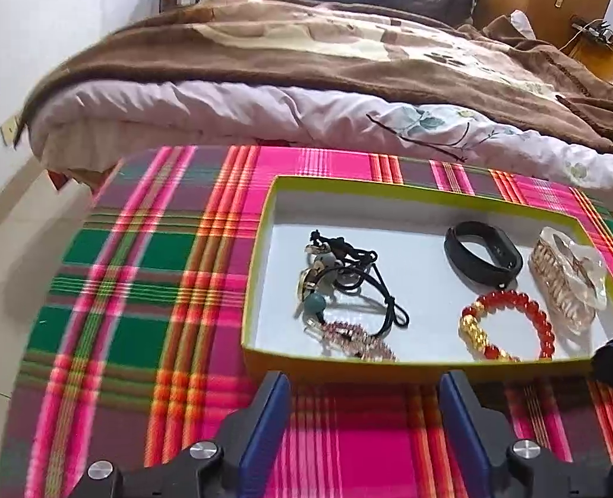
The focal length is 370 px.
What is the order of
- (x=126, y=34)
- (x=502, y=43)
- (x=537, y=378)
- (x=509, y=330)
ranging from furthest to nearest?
(x=502, y=43), (x=126, y=34), (x=509, y=330), (x=537, y=378)

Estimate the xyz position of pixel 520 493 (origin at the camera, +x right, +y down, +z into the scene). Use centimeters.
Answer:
(4.6, 5.4, 5.7)

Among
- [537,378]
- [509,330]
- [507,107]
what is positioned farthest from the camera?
[507,107]

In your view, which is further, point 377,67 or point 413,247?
point 377,67

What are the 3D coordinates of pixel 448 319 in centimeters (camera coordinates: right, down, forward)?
(9.4, 4.6, 22.5)

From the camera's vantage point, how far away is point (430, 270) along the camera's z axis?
0.256 m

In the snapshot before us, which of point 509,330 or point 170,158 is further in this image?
point 170,158

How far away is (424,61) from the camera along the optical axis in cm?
85.1

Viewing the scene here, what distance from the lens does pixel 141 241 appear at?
263 millimetres

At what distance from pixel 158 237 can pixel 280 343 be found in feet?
0.437

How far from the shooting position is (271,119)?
596 millimetres

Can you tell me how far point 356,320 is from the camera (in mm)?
222

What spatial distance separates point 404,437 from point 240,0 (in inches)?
68.56

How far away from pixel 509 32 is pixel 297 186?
6.560ft

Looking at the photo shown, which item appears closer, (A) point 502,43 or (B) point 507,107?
(B) point 507,107

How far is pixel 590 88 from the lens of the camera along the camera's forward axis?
102.9 centimetres

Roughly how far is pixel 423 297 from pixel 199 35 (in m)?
0.800

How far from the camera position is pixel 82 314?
0.698 ft

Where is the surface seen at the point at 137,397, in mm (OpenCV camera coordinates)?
(-98, 79, 178)

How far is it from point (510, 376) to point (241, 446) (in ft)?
0.576

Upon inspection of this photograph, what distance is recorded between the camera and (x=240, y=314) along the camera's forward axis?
223 millimetres

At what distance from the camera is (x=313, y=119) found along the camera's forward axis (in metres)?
0.594

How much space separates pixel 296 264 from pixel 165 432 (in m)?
0.140
